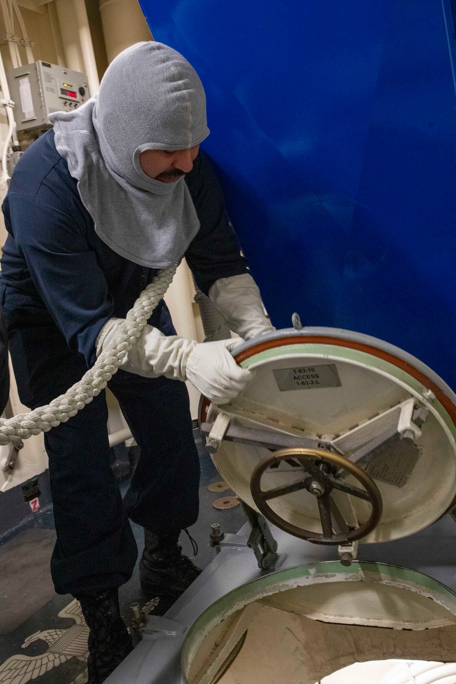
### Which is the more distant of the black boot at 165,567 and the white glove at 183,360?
black boot

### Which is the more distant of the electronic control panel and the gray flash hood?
electronic control panel

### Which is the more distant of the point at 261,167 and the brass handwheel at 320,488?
point at 261,167

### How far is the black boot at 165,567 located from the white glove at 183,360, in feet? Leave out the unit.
2.7

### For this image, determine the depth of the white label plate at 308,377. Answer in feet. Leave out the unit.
5.1

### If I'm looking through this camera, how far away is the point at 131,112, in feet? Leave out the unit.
5.2

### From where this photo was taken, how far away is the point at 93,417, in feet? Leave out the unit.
6.3

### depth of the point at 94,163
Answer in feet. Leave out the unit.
5.5

